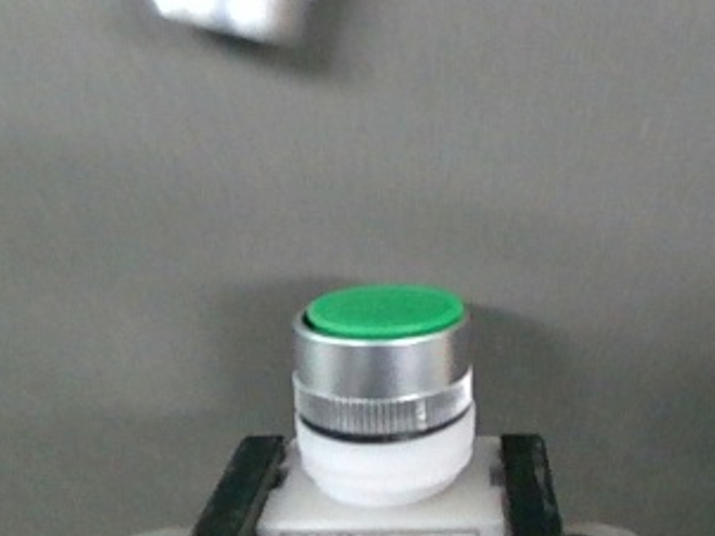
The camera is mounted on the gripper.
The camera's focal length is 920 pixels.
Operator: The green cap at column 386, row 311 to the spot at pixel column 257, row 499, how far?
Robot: Around 3.4 cm.
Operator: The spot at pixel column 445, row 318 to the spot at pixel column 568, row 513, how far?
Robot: Around 6.3 cm.
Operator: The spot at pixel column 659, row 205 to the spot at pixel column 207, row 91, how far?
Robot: Around 8.6 cm.
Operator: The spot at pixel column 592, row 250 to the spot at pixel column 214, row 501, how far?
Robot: Around 8.0 cm.
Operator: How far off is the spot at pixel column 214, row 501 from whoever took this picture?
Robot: I'd estimate 14.5 cm.
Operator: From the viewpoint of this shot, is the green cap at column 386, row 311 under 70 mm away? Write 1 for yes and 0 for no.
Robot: 0
